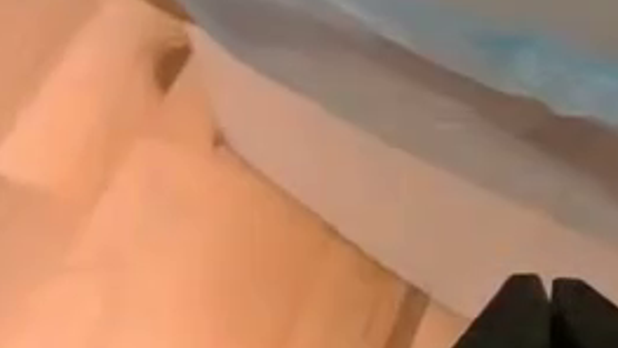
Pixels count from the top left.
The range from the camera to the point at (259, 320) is 0.293 metres.
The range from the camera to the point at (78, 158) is 0.323 metres.
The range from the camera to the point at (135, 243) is 0.307 metres.
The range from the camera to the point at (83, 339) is 0.291 metres.
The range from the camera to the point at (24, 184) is 0.318 metres.
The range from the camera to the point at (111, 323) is 0.293 metres.
